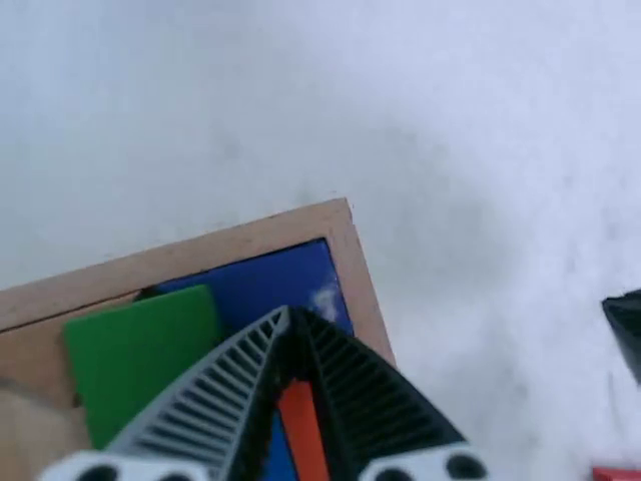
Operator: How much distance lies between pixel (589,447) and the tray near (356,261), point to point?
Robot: That's roughly 9.8 cm.
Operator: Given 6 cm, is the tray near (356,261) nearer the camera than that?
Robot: no
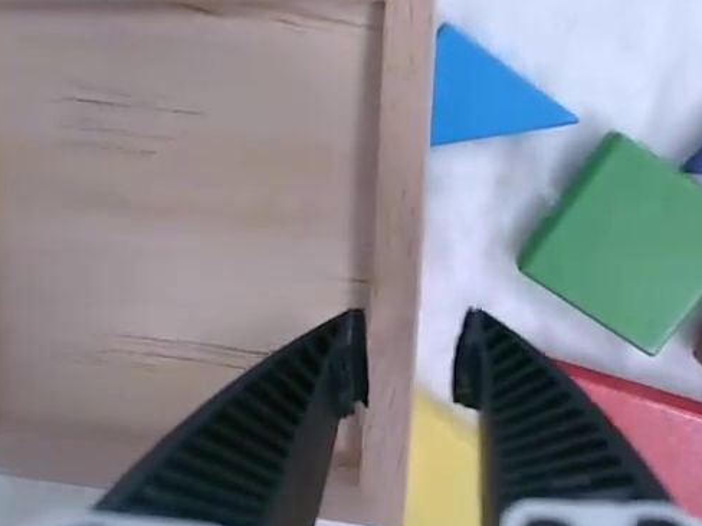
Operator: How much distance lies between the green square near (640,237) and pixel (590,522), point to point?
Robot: That's roughly 7.5 cm.
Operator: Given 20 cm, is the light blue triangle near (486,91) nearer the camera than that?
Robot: yes
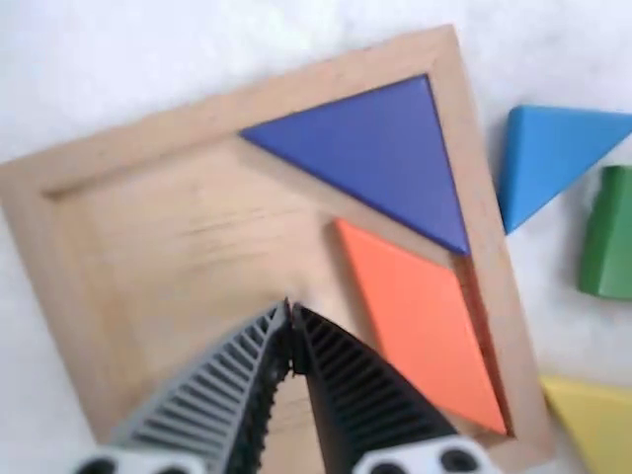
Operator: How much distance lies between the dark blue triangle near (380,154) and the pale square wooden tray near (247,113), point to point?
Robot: That's roughly 3.5 cm.
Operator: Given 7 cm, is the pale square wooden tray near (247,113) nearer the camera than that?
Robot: no
